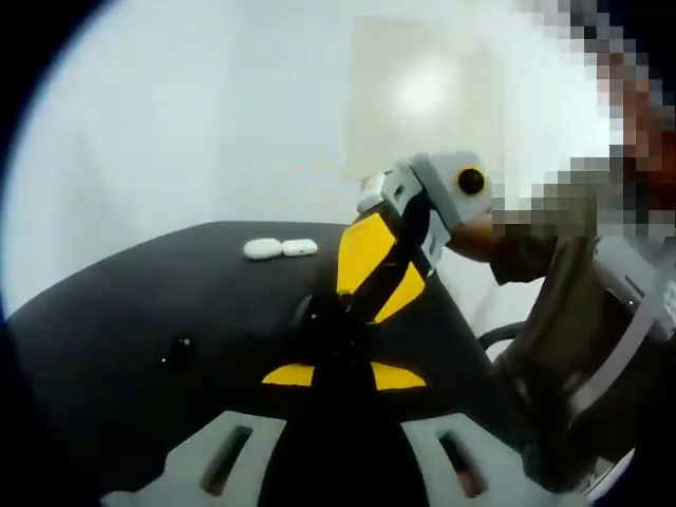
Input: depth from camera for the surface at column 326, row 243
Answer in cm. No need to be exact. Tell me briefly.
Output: It's roughly 45 cm from the lens.
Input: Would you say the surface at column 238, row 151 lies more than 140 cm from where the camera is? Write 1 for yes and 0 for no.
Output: 0
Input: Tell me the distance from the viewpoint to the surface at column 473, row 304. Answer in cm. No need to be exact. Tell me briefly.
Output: 77 cm, roughly.
